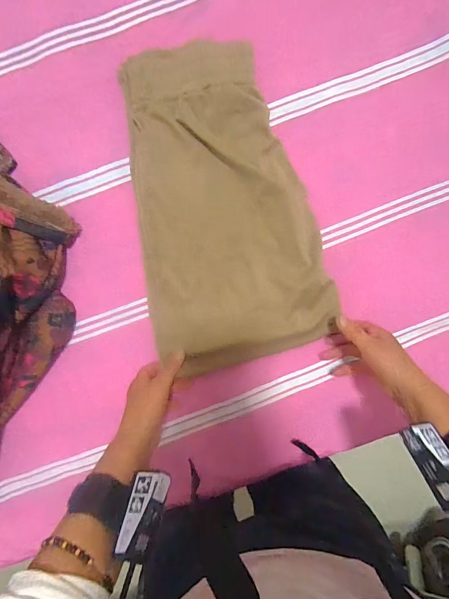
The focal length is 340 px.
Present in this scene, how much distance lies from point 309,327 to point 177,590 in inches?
14.19

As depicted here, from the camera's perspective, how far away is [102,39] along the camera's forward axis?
1.456 ft

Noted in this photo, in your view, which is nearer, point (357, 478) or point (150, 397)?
point (150, 397)

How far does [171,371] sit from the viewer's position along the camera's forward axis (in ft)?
1.400

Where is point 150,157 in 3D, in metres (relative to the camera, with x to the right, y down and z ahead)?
(-0.094, -0.180, 0.432)

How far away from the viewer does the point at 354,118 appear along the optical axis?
47.5 cm

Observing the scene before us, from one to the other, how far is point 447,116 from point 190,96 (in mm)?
360

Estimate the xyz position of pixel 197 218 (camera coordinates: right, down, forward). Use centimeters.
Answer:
(-3.6, -10.8, 45.3)

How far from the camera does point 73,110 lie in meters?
0.454

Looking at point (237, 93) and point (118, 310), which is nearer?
point (237, 93)

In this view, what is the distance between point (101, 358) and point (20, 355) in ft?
0.338

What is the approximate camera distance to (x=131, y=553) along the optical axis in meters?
0.278

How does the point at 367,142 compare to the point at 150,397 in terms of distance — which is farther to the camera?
the point at 367,142

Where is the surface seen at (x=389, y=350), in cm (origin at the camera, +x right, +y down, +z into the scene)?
(19.6, 6.1, 40.5)

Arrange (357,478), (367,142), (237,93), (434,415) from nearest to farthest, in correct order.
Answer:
(434,415) < (237,93) < (367,142) < (357,478)

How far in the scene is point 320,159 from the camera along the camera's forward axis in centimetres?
47.5

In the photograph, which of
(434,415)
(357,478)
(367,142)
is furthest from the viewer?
(357,478)

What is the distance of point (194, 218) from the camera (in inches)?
17.80

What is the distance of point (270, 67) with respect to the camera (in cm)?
47.2

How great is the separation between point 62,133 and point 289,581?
0.573 meters

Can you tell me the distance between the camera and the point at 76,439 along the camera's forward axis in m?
0.509

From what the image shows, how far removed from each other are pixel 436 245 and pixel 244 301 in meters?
0.303

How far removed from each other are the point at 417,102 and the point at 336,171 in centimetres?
15.0
